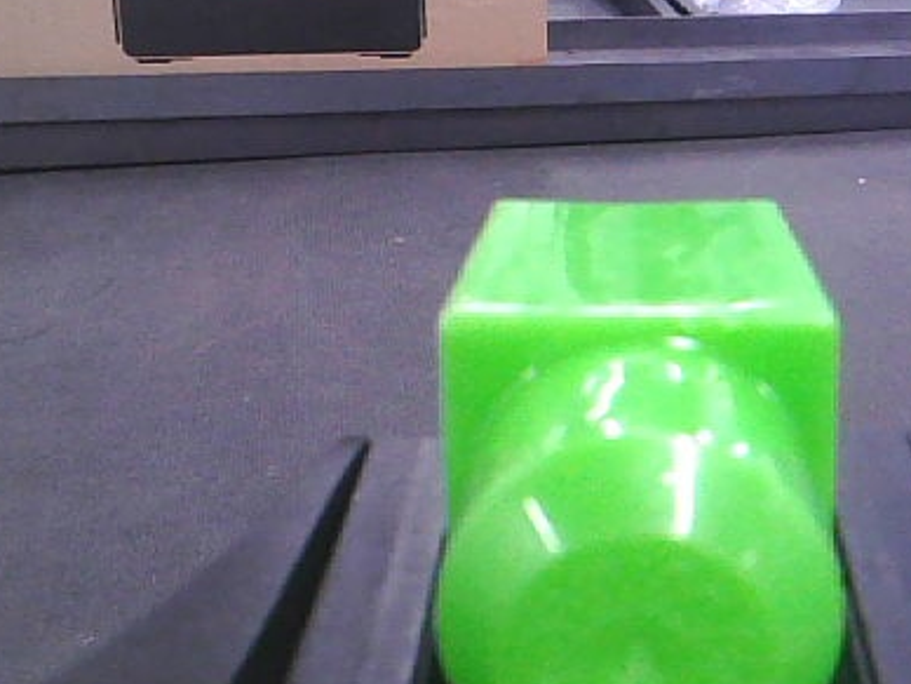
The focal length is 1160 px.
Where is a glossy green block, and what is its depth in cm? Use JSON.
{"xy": [639, 607], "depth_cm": 7.8}
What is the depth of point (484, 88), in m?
0.967
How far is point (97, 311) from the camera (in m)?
0.728
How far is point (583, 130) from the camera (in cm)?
101.4
